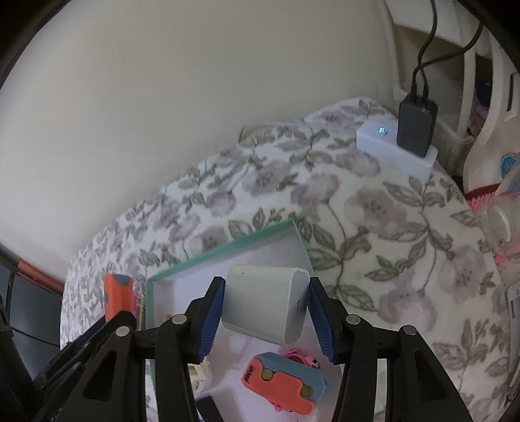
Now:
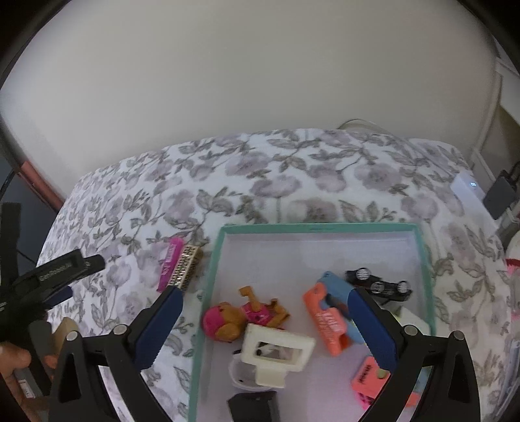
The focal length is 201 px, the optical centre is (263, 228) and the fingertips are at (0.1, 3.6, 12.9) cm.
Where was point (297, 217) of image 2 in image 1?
[197, 250]
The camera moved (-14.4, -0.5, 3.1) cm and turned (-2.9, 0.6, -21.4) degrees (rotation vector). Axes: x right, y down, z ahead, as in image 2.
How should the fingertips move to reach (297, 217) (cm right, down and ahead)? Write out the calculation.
In image 1: (197, 250)
Lens distortion: small
Without the rotation = (197, 250) rotated by (2.9, -0.6, 21.4) degrees = (193, 214)
Disparity in x = 193 - 297 = -104 px
Pixels from centre = 193 - 263 = -70 px
Depth = (focal length * move right - pixels from centre * move ahead) / disparity = (201 * (-14.4) - (-70) * 3.1) / (-104) = (-2894.4 - (-217)) / (-104) = -2677.4 / (-104) = 25.7 cm
Right of the camera = (x - centre x) * depth / focal length = (297 - 263) * 25.7 / 201 = 4.3 cm
Down from the camera = (y - centre y) * depth / focal length = (217 - 228) * 25.7 / 201 = -1.4 cm
From the fingertips = (right, down, depth) - fingertips = (4.3, -1.4, 25.7) - (0.1, 3.6, 12.9) = (4.2, -5.0, 12.8) cm
Between the fingers? no
